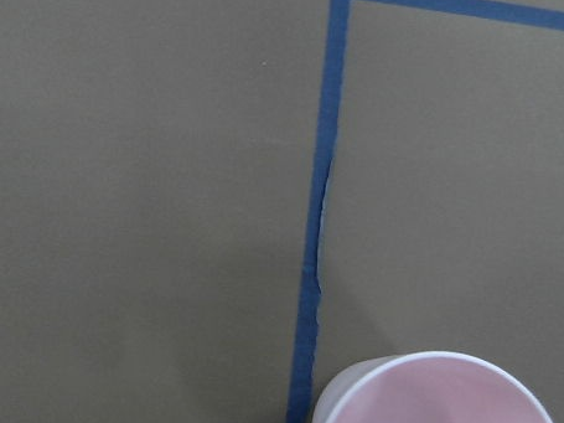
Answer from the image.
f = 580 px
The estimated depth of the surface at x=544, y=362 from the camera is 25.4 cm.
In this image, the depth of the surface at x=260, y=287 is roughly 25.3 cm.
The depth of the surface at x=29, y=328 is 24.5 cm.
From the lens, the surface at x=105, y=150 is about 25.7 cm away.
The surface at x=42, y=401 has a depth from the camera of 24.2 cm.
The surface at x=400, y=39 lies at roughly 27.2 cm from the camera.
